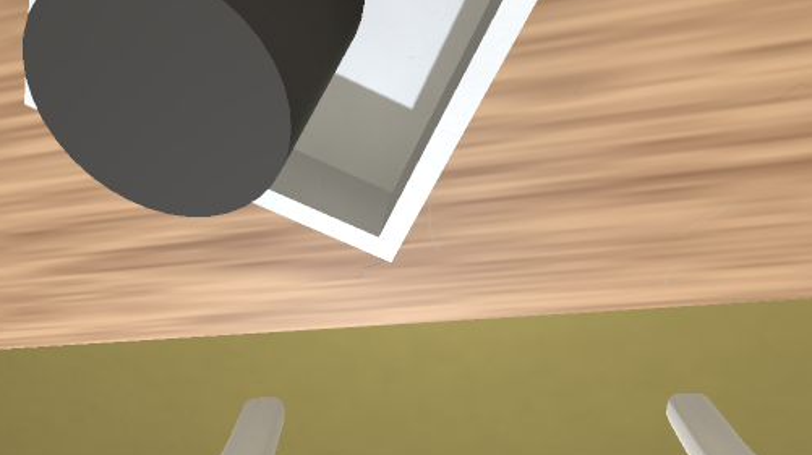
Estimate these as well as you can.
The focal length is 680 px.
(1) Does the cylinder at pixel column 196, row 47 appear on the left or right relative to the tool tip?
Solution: left
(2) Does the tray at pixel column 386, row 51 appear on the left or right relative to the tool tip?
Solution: left
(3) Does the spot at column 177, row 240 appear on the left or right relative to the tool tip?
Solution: left
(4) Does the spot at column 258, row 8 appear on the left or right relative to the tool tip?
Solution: left
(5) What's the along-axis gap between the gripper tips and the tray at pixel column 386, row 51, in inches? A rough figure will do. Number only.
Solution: 3
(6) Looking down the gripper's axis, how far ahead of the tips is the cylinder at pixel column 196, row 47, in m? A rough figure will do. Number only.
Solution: 0.02
